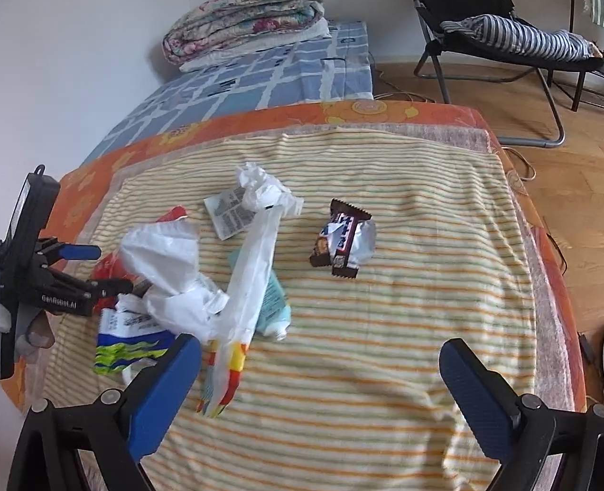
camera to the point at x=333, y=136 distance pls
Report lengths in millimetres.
383 millimetres

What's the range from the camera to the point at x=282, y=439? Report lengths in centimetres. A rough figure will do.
18 centimetres

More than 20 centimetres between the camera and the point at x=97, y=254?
yes

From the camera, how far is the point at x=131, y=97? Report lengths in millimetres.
1016 millimetres

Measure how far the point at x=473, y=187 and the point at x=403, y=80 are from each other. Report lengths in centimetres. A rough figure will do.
125 centimetres

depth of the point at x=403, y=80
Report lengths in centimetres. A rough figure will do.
123 centimetres

